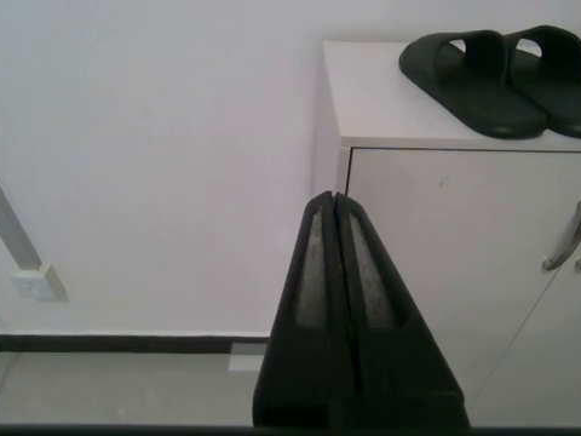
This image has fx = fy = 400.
Q: If I'm looking through this camera, how far away is the point at (281,155)?
A: 27.9 inches
Q: If I'm looking through this camera, how far away is the point at (435,223)?
A: 16.1 inches
Q: If I'm looking through this camera, how far away is the point at (195,310)?
A: 38.4 inches
Q: If I'm looking through this camera, how far away is the point at (410,181)?
A: 14.8 inches
Q: If I'm looking through this camera, how far away is the point at (45,268)?
A: 34.1 inches
Q: If I'm looking through this camera, how far away is the point at (379,194)?
A: 15.1 inches
Q: Quick one: depth of the point at (194,221)?
A: 31.5 inches
